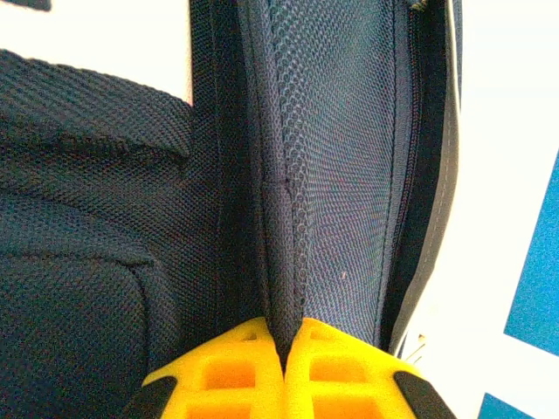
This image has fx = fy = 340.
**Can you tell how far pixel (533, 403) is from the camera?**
60.5 cm

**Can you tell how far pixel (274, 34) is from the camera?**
7.0 cm

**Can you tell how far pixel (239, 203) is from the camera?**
9.0 cm

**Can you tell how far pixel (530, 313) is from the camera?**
59.6 cm

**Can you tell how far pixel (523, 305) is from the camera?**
60.2 cm

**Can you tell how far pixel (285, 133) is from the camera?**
7.3 cm

